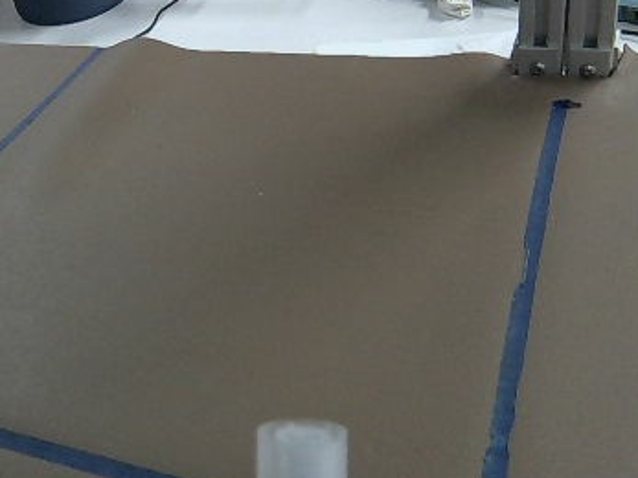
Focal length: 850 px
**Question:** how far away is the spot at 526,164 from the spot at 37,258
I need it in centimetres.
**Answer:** Approx. 31.4 centimetres.

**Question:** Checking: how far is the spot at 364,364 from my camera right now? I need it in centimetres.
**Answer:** Approx. 43.5 centimetres.

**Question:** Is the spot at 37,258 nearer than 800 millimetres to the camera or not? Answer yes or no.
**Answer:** Yes.

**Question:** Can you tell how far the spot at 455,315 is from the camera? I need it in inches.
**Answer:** Approx. 17.9 inches.

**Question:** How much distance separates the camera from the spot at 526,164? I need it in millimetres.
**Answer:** Approx. 549 millimetres.

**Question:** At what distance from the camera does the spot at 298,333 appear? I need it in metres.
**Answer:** Approx. 0.455 metres.

